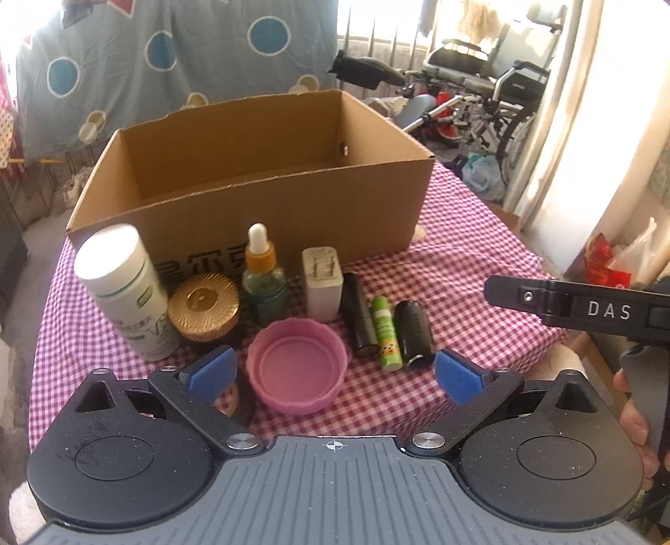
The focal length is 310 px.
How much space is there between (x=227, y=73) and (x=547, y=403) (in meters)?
1.599

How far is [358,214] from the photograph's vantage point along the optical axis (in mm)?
254

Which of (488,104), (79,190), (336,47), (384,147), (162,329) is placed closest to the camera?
(162,329)

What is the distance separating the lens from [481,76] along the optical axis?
4.127ft

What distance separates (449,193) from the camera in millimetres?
405

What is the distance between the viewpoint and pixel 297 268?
10.89 inches

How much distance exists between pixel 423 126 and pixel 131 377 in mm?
1087

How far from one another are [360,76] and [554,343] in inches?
46.00

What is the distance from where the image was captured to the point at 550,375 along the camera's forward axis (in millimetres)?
262

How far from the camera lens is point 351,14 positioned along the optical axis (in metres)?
1.170

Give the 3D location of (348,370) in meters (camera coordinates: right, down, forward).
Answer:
(0.009, 0.070, 0.228)

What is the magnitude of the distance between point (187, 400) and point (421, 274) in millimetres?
254

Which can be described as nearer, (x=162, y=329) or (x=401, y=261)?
(x=162, y=329)

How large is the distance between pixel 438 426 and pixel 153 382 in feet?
0.262

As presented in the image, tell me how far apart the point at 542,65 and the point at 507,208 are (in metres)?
0.728

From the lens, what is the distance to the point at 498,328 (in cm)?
25.9

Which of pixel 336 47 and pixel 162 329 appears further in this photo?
pixel 336 47

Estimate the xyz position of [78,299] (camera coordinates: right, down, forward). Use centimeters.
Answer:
(-26.4, 2.4, 24.1)

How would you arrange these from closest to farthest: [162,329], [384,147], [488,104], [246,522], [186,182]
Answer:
[246,522] < [162,329] < [384,147] < [186,182] < [488,104]

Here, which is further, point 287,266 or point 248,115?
point 248,115

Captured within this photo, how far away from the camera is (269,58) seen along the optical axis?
3.952 ft

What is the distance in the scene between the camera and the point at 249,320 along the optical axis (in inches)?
9.69

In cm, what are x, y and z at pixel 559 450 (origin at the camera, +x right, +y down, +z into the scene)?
(4.9, 3.8, 4.8)
